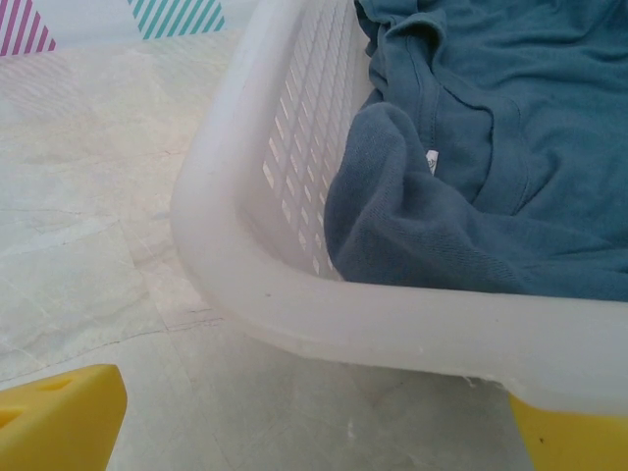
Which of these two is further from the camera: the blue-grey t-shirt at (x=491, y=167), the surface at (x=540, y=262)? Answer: I'd go with the blue-grey t-shirt at (x=491, y=167).
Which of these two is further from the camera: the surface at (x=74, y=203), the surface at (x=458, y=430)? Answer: I'd go with the surface at (x=74, y=203).
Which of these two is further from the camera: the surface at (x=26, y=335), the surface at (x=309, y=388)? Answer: I'd go with the surface at (x=26, y=335).
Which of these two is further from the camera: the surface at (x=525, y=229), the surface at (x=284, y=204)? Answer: I'd go with the surface at (x=525, y=229).
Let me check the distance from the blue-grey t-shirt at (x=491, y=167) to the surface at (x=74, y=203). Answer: About 24.0 cm apart.
